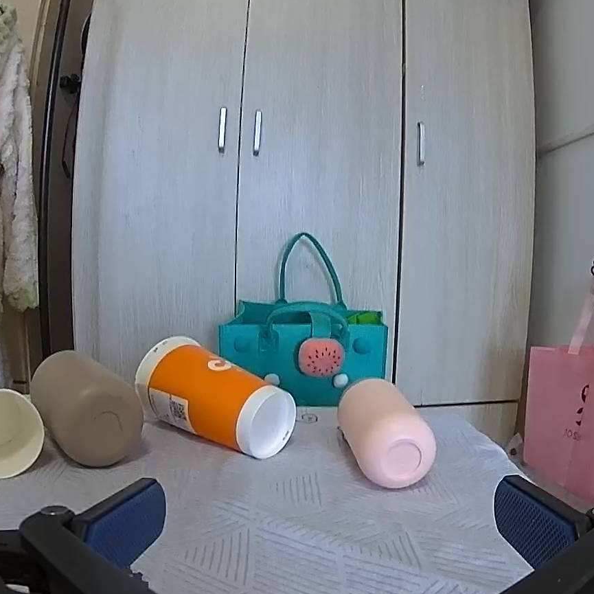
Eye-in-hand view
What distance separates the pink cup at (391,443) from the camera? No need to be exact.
35 cm.
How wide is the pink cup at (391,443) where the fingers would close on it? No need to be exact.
About 5 cm across.
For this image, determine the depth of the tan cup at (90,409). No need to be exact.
34 cm, roughly.
